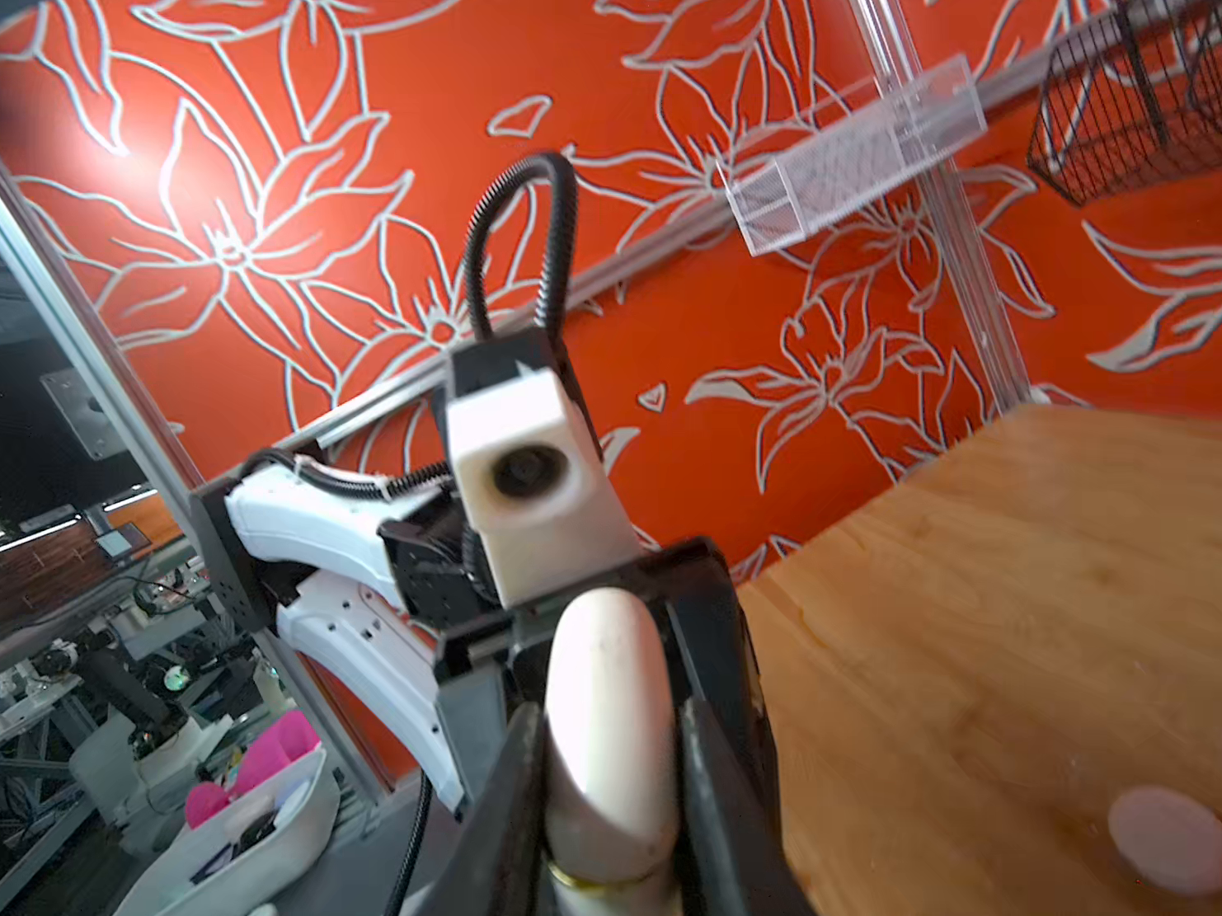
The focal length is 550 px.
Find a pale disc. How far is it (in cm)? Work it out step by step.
Location: (1169, 838)
Edges: (1152, 884), (1194, 800)
Size in pixels = √((1194 - 1152)² + (884 - 800)²) = 94 px
Real size ≈ 4.9 cm
Depth = focal length · real size / size in pixels = 550 · 4.9 / 94 = 28.7 cm
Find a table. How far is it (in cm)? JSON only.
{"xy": [1082, 579], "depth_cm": 49.1}
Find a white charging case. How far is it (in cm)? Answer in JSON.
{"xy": [612, 664], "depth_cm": 8.4}
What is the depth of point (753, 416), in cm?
78.1
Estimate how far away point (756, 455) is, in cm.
78.8
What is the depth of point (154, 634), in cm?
77.7
